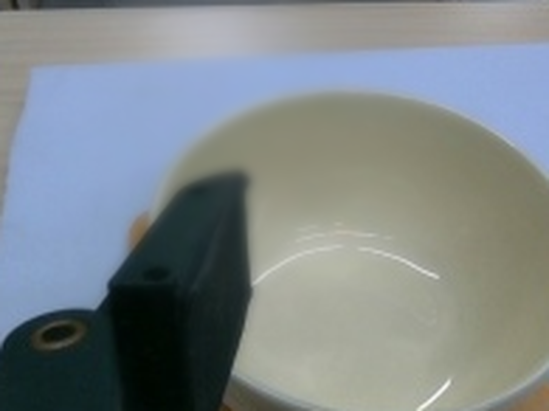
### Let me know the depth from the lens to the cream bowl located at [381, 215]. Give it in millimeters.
~227 mm.

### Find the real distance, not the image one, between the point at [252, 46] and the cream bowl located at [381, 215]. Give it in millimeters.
~205 mm.

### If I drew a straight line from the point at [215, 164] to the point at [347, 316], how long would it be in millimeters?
~70 mm.

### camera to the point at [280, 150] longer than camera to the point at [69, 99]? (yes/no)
No.

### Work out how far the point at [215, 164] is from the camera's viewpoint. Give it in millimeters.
~197 mm.

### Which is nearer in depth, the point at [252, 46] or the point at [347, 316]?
The point at [347, 316].

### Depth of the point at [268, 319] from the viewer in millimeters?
~213 mm.

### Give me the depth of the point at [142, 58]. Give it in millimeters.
~381 mm.

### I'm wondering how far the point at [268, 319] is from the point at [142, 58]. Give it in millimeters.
~226 mm.

